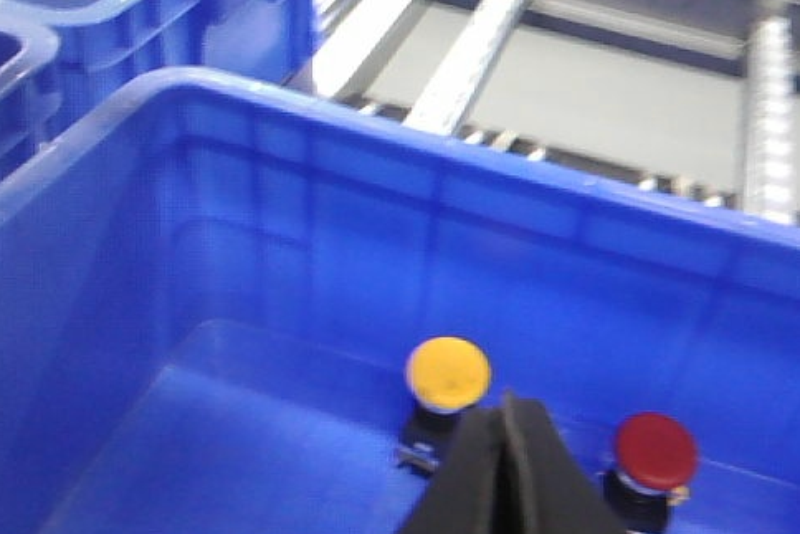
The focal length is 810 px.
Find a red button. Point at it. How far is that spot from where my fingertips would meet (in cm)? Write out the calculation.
Where the fingertips would meet: pixel (503, 465), depth ≈ 11.7 cm
Red button: pixel (655, 452), depth ≈ 35.7 cm
Forward = object depth − fingertip depth = 35.7 − 11.7 = 24.0 cm
Right of the fingertips ≈ 6.8 cm
Down from the fingertips ≈ 5.9 cm
Total distance = √(forward² + right² + down²) = √(24.0² + 6.8² + 5.9²) = 25.6 cm
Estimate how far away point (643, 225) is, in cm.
35.1
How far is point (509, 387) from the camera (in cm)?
44.4
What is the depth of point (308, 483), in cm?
40.0
